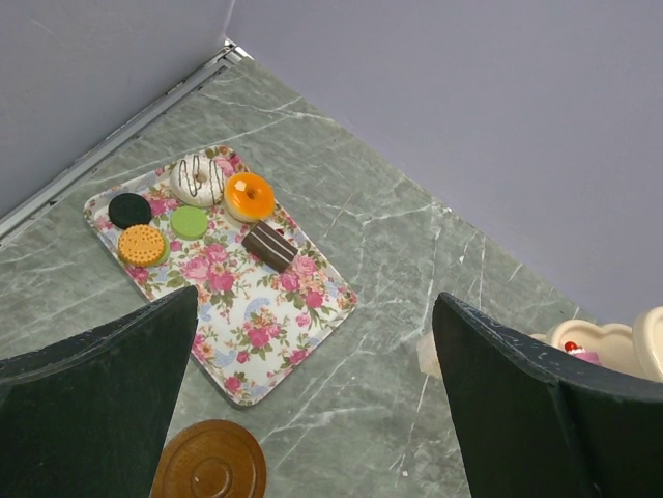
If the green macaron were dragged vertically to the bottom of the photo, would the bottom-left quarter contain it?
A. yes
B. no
A.

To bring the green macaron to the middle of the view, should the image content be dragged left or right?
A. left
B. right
B.

